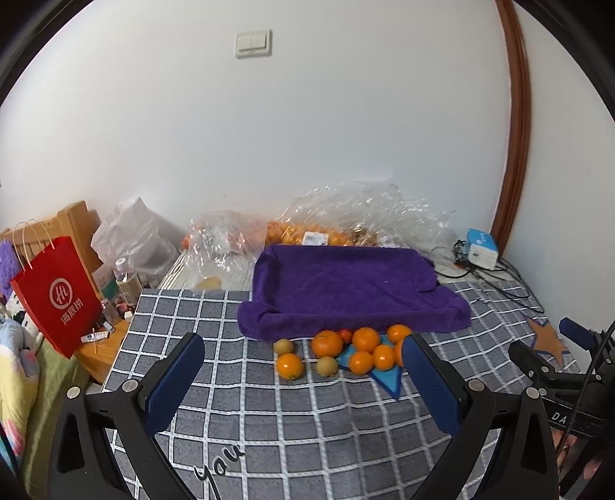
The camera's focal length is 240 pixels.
Tell me the distance from the viewpoint to the spot at 250,279. -> 451 mm
What's the depth to the spot at 390,119? -> 482 mm
How far is the purple towel-lined tray @ 346,292 away from the blue-white box @ 480,248? -> 411 mm
What's the length of the vector from the spot at 211,389 to the spot at 308,146? -> 540 mm
I wonder if the spot at 372,172 is further away from the camera than the purple towel-lined tray @ 346,292. -> Yes
By how much does the camera's distance to the blue-white box @ 480,248 exceed its distance to the spot at 211,389? -> 245 mm
